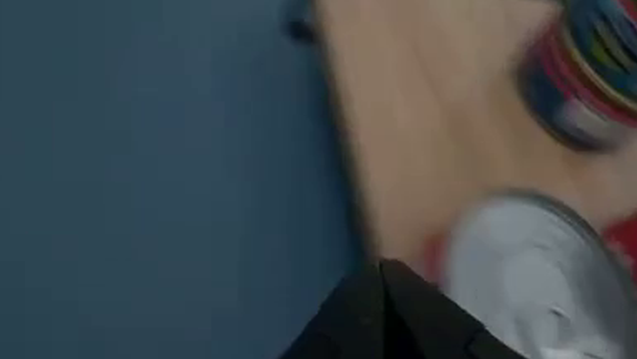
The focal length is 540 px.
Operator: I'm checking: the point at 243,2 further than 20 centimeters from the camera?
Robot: Yes.
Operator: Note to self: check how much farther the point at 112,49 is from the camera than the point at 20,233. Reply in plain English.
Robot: Depth difference is 5.4 centimeters.
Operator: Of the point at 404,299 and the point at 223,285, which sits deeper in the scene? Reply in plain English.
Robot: The point at 223,285 is further away.
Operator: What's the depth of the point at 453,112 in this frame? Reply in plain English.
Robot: The depth is 27.4 centimeters.
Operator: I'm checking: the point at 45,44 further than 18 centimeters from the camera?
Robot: Yes.
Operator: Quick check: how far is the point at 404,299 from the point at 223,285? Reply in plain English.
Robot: My estimate is 16.8 centimeters.
